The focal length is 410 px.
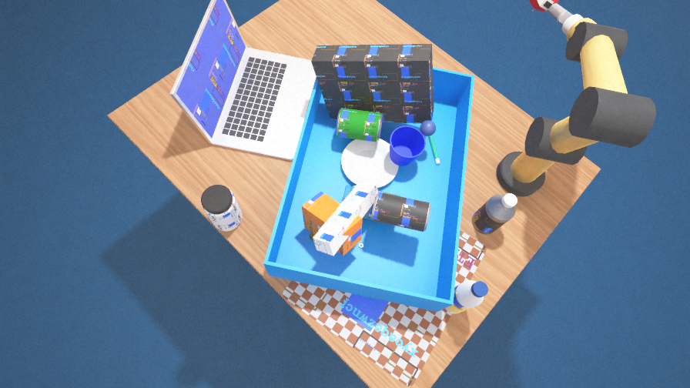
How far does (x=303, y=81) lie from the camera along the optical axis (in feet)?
3.859

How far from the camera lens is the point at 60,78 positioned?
7.213 feet

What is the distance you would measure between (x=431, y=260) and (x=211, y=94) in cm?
68.9

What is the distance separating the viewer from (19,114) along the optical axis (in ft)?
6.886

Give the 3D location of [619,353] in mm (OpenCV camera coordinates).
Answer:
(1222, 711, 1844)

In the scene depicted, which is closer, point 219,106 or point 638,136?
point 638,136

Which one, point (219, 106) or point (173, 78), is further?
point (173, 78)

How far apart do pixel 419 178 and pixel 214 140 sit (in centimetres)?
54.6

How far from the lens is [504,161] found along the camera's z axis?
3.589 ft

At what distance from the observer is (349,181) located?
3.524ft

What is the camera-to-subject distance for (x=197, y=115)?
1.000 metres

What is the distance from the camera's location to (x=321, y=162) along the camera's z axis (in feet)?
3.577

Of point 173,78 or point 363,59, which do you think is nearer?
point 363,59

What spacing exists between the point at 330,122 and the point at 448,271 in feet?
1.663

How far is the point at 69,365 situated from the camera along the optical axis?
1676 millimetres

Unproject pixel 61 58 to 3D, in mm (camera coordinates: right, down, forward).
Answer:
(-1539, -733, 2246)

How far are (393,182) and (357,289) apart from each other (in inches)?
12.26
